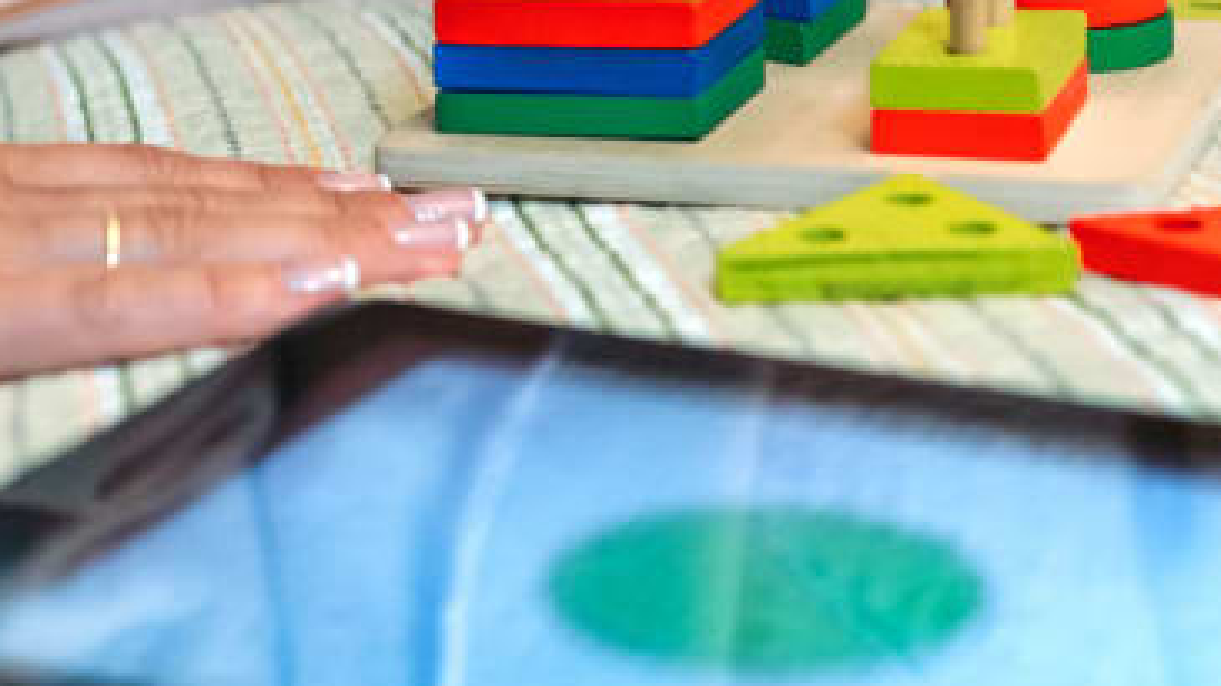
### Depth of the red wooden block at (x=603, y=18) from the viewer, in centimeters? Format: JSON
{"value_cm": 64.5}

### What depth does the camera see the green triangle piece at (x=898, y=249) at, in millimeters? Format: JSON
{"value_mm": 588}

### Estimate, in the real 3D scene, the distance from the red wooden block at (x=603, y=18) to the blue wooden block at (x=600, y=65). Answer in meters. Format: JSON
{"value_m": 0.010}

